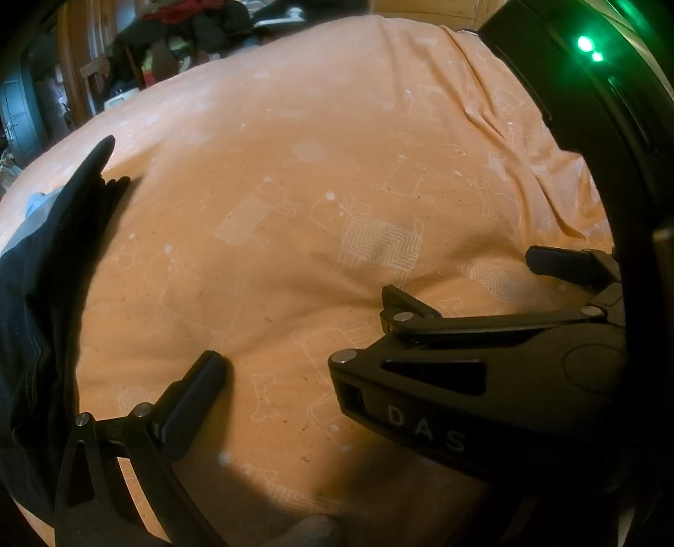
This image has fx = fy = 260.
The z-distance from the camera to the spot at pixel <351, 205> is 14.7 centimeters.
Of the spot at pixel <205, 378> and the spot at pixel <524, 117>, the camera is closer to the spot at pixel <205, 378>.
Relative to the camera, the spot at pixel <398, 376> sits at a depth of 6.1 centimeters.
